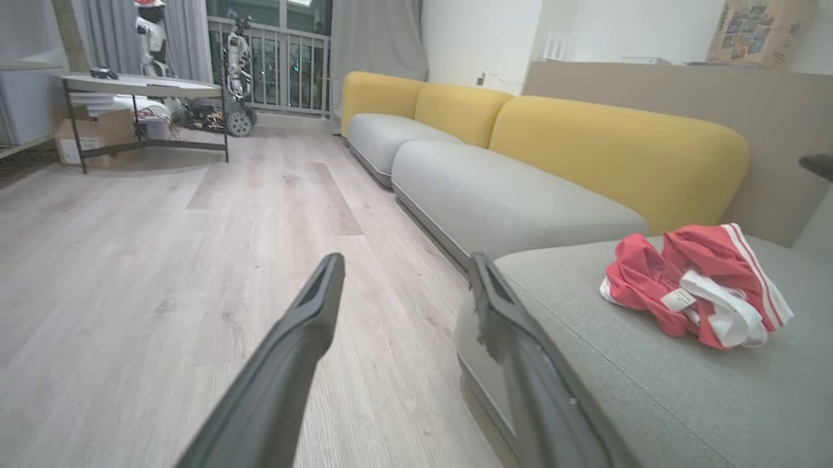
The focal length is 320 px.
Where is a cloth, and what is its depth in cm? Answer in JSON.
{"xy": [701, 285], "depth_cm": 41.8}
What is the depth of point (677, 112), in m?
1.274
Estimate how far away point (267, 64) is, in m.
3.447
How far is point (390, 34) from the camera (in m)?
3.415
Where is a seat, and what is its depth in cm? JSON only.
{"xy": [380, 132], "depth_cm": 204.7}
